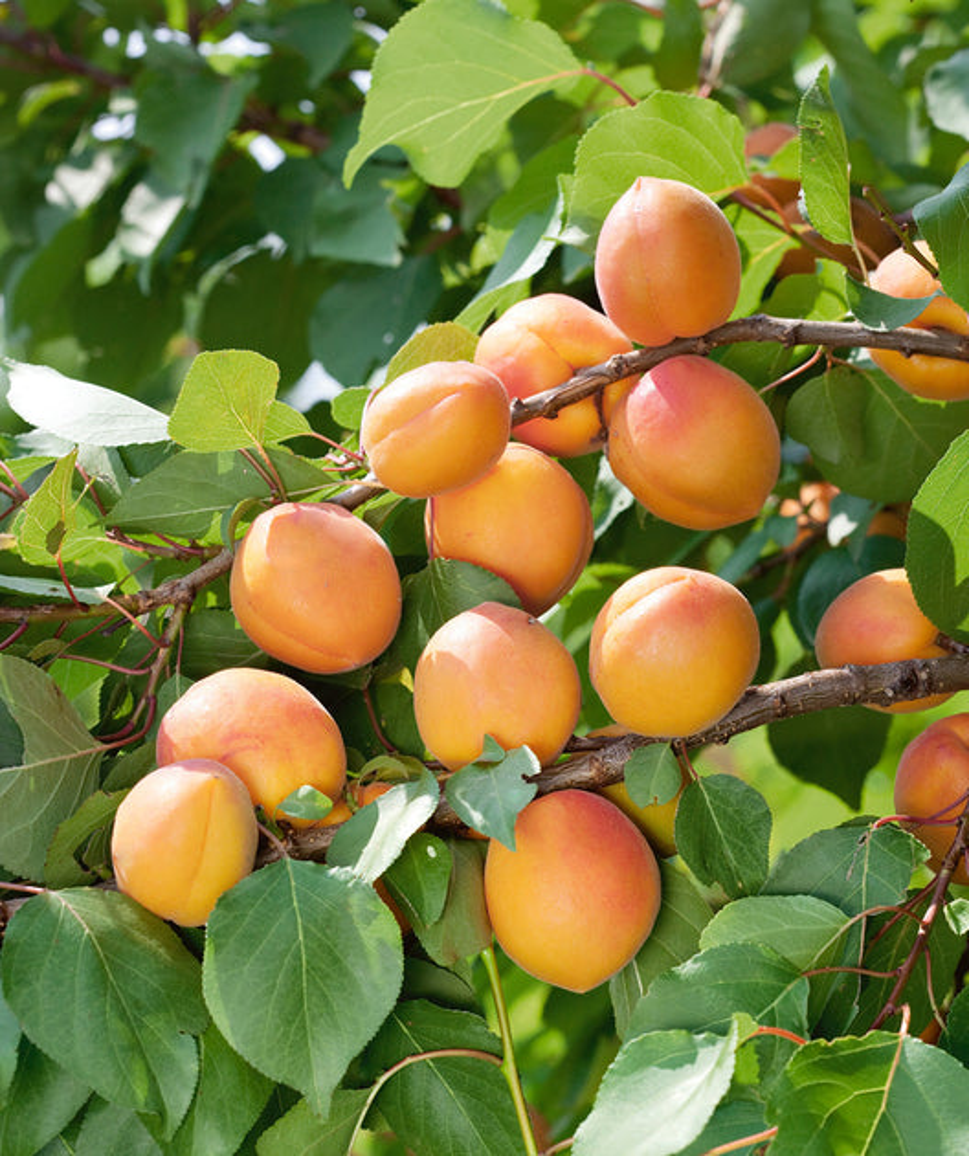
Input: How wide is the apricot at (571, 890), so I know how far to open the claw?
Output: Something like 4.6 centimeters.
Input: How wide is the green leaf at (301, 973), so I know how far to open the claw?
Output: Something like 5.0 centimeters.
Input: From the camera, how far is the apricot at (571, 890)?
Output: It's 50.8 centimeters away.
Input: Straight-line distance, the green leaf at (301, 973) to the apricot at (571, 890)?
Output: Around 7.4 centimeters.
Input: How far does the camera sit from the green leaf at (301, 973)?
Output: 49.1 centimeters from the camera.
